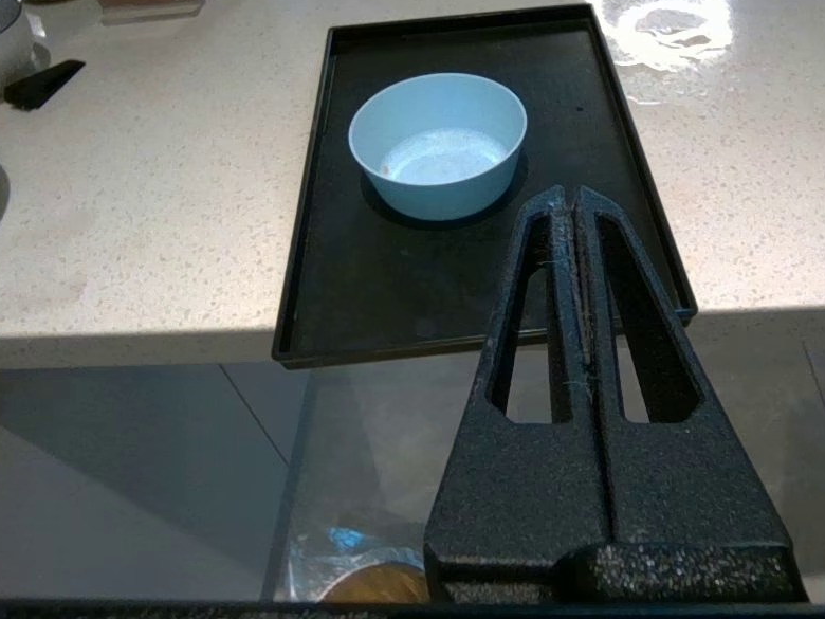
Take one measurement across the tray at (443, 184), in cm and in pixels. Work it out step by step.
Physical size ≈ 24.9 cm
Opposite edges: (300, 199), (647, 163)
Size in pixels = √((647 − 300)² + (199 − 163)²) = 349 px
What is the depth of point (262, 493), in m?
1.025
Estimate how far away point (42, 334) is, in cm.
43.4
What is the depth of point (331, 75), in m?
0.594
